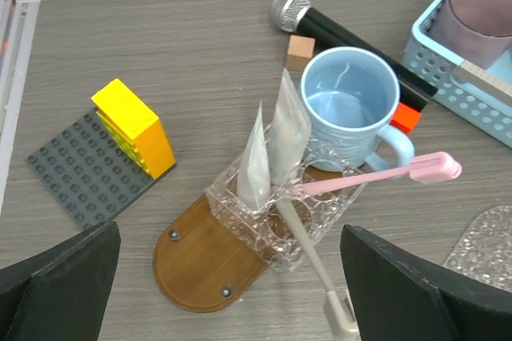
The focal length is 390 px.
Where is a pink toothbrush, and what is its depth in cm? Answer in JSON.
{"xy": [435, 168], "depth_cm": 25.6}
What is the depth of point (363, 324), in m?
0.12
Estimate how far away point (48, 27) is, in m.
0.54
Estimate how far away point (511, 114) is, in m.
0.41
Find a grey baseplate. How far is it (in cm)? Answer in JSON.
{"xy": [93, 178], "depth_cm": 44.0}
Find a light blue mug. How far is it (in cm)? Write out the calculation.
Pixel: (350, 83)
Edges: (339, 47), (367, 164)
Apparent size = √((367 − 339)² + (164 − 47)²) = 120 px
Physical size ≈ 12.0 cm
Distance from the camera = focal length × physical size / apparent size = 390 × 12.0 / 120 = 39.0 cm
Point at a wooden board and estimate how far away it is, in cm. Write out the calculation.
Pixel: (207, 266)
Edges: (167, 227), (234, 300)
Apparent size = √((234 − 167)² + (300 − 227)²) = 99 px
Physical size ≈ 9.9 cm
Distance from the camera = focal length × physical size / apparent size = 390 × 9.9 / 99 = 39.0 cm
